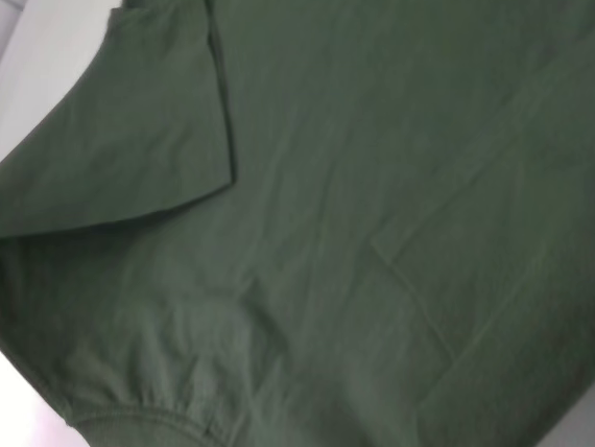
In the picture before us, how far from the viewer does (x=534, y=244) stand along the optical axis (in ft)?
0.865

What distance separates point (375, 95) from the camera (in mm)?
352

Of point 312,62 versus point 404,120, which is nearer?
point 404,120

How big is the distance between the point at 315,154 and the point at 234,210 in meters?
0.070

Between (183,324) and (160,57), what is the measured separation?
0.238 metres

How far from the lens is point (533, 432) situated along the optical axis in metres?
0.245

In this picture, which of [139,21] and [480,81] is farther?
[139,21]

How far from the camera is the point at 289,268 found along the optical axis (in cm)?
35.0

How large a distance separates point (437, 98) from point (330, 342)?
134 mm

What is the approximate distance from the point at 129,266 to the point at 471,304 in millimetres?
267

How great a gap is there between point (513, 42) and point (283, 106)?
149mm

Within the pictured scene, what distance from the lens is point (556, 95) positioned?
10.95 inches

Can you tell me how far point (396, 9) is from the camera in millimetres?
361

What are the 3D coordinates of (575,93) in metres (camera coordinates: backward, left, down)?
(-0.272, -0.118, -0.055)

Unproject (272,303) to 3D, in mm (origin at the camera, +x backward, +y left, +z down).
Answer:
(-348, 14, 44)

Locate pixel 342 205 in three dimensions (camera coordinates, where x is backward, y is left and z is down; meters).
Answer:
(-0.342, -0.025, -0.010)

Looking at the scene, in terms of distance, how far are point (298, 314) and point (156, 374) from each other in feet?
0.373

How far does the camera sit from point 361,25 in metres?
0.376

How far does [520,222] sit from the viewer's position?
0.272 m

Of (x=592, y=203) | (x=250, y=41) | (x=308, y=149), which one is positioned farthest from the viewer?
(x=250, y=41)

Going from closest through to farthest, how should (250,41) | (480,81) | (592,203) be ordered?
(592,203)
(480,81)
(250,41)

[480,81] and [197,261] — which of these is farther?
[197,261]

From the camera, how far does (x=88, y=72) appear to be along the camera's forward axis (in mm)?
590
